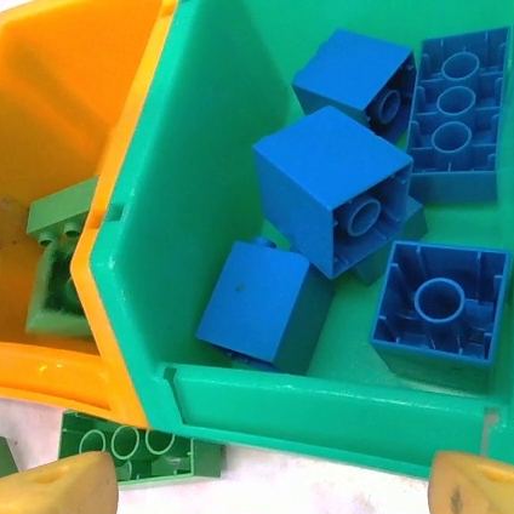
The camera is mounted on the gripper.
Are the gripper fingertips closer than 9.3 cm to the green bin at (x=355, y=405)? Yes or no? Yes
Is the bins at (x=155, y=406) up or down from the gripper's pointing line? down
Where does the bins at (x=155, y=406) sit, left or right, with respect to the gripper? left
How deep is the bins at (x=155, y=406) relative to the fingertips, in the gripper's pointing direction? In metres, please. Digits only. 0.053
